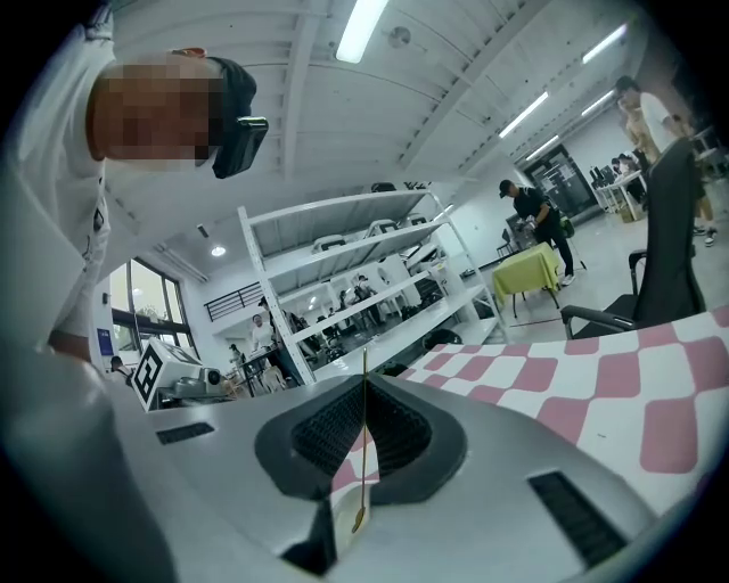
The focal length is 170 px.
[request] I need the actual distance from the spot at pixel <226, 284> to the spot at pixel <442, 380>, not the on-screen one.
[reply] ~844.9 cm
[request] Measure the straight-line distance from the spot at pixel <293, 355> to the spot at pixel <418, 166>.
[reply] ~358.9 cm
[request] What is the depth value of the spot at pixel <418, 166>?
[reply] ~276.7 cm
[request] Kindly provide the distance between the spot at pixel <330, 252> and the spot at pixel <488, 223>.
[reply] ~523.6 cm
